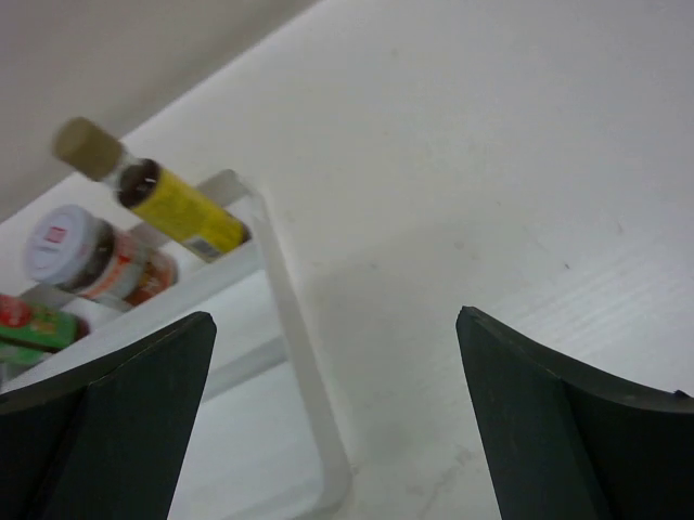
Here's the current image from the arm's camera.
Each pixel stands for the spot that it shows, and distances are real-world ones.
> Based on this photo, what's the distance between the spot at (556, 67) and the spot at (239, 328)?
30.5 centimeters.
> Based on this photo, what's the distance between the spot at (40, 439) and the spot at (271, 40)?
48.1 centimeters.
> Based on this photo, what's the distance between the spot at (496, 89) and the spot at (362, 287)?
18.1 centimeters.
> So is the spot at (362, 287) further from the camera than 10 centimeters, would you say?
Yes.
